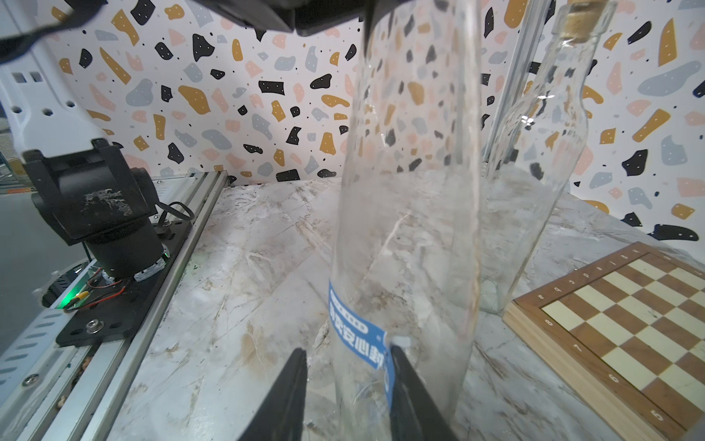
Prompt: Could you work out how far sideways the hand has to go to line up with the chessboard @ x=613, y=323?
Response: 24.9 cm right

Prompt: What distance lies between the bottle @ x=542, y=136 and the tips of the gripper?
Response: 20.5 cm

Prompt: how far forward along the approach axis is the chessboard relative to the finger tips
Response: 10.6 cm

